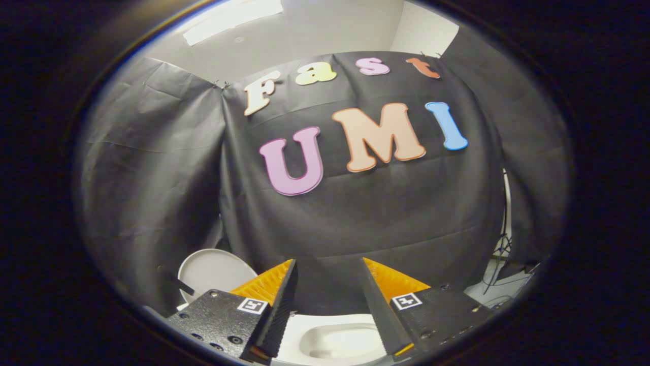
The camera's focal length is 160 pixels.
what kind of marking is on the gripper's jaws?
each side has a small black and white square tag, like a fiducial marker.
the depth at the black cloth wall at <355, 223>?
Roughly 610 mm.
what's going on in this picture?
a fisheye view from a gripper shows its two jaws in front of a black cloth backdrop with colourful letters on it, and some white bathroom-looking fixtures below.
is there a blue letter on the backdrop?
yes, the letter i is blue.
